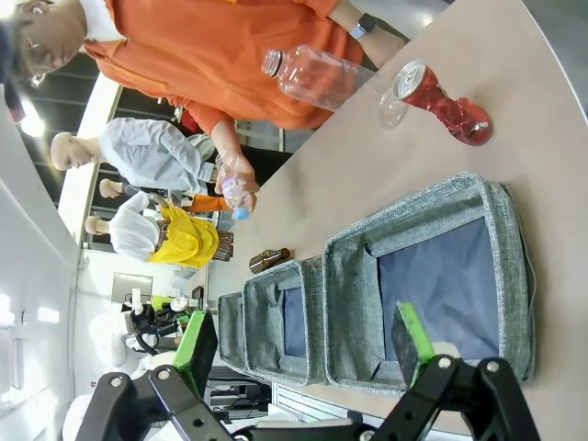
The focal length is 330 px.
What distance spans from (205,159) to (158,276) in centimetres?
476.2

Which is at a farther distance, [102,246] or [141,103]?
[102,246]

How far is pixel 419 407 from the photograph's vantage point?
77mm

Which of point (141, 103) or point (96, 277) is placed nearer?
point (141, 103)

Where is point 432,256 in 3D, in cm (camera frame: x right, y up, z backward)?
(17.8, -3.9, -40.7)

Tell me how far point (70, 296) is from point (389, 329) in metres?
5.384

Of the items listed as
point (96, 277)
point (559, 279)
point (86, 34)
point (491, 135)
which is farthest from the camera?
point (96, 277)

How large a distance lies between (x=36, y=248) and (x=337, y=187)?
376.5 centimetres

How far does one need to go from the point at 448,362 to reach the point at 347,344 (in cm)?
41.2

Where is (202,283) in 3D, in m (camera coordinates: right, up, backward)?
(-0.707, -0.434, -2.458)

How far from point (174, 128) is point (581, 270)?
137.4 cm

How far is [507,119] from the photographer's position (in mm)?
321

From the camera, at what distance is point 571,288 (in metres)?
0.237

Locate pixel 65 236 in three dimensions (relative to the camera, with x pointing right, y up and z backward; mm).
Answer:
(-3385, -146, -4105)

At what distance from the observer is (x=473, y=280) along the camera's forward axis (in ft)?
1.119

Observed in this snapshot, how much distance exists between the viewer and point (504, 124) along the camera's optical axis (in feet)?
1.064

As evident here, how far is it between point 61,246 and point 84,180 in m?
1.174

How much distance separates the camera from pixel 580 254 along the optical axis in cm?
23.2

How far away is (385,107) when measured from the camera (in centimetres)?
53.8

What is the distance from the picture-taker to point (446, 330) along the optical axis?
0.366 meters

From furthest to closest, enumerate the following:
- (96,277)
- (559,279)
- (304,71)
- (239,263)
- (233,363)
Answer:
1. (96,277)
2. (239,263)
3. (233,363)
4. (304,71)
5. (559,279)

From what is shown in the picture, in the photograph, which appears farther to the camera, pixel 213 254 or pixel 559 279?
pixel 213 254

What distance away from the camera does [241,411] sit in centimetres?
221.3
